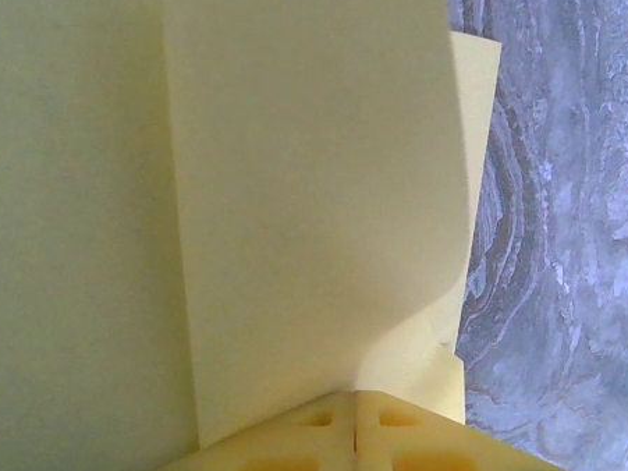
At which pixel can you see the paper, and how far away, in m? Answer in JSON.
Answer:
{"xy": [309, 160], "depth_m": 0.068}

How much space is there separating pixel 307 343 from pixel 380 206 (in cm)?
2.2

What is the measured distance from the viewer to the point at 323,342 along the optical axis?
0.08 m

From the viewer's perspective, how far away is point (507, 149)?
0.11m

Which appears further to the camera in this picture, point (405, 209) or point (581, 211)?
point (581, 211)

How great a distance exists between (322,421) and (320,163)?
0.126 feet

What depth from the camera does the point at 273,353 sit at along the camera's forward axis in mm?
75

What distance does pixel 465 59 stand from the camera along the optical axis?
91 millimetres

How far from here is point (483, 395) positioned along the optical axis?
13.0 centimetres

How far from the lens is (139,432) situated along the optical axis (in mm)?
69

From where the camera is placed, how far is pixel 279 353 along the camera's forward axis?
0.249ft

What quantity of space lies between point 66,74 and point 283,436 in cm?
5.2

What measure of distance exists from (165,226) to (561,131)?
3.82 inches

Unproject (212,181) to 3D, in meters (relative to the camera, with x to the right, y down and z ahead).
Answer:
(-0.012, -0.006, 0.064)

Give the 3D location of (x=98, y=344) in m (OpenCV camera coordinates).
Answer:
(-0.024, 0.012, 0.062)

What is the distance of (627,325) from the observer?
193mm

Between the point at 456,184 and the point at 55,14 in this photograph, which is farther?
the point at 456,184
